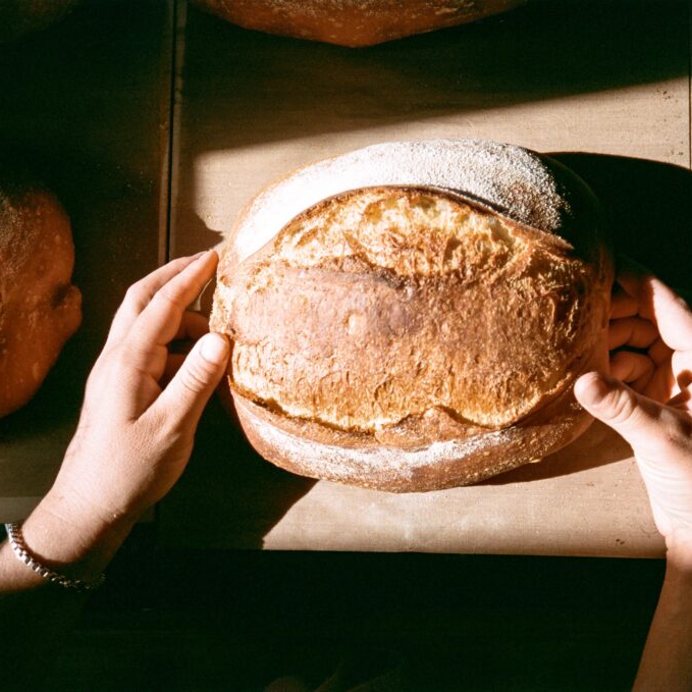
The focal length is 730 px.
**Question:** From the viewpoint of this shot, is point (x=541, y=481) under 100 cm away?
**Answer:** yes

**Question:** If I'm looking through this camera, how far away is the round sourdough loaf near (x=415, y=312)? (Unit: cm)
**Answer:** It's 39.1 cm away.

**Question:** what depth is the metal chain bracelet near (x=44, y=568) at
(Unit: cm)
**Answer:** Depth: 46.8 cm.

**Question:** How far is point (x=453, y=80) from me, looking through this camera? (Unit: cm)
**Answer:** Around 54.6 cm.

**Question:** From the viewpoint of this shot, is point (x=39, y=267) under 30 cm away?
**Answer:** no

**Question:** Range to point (x=644, y=192)? (Unit: cm)
**Answer:** It's 53.6 cm away.

